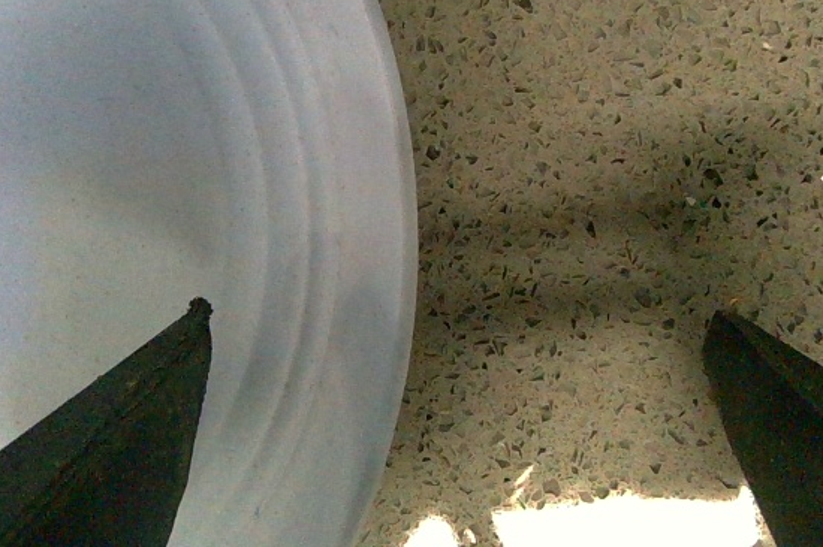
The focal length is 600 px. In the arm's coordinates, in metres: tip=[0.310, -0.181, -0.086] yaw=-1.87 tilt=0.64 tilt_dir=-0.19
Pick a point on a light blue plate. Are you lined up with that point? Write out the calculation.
Light blue plate: pixel (121, 100)
Going straight down, the gripper lands at: (452, 322)
Error right in the picture ≈ -0.063 m
Error up in the picture ≈ 0.041 m
Picture right, in the arm's axes = (cos(yaw), sin(yaw)) = (cos(-1.87), sin(-1.87)) = (-0.295, -0.956)
Picture up, in the arm's axes = (-sin(yaw), cos(yaw)) = (0.956, -0.295)
Move = error right × picture right + error up × picture up = -0.063 × (-0.295, -0.956) + 0.041 × (0.956, -0.295) = (0.058, 0.048) m
New position = tip + move = (0.310, -0.181) + (0.058, 0.048) = (0.368, -0.133) m
Length of the move = √(0.058² + 0.048²) = 0.075 m
Lined up (within 0.02 m)? 0.075 ≥ 0.02, so no
